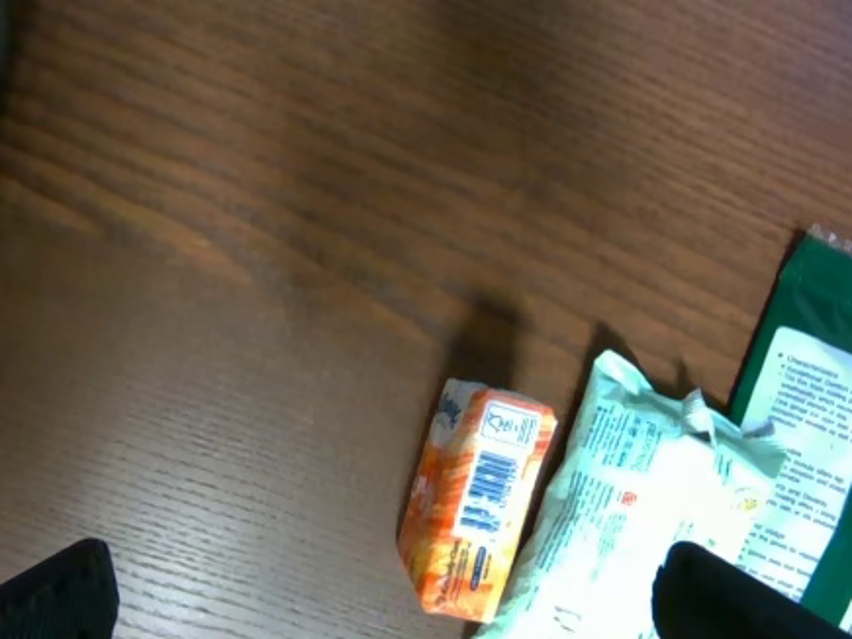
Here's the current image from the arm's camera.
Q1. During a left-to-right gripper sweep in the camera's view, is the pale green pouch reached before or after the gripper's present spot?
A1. after

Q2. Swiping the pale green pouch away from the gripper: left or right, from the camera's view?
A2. right

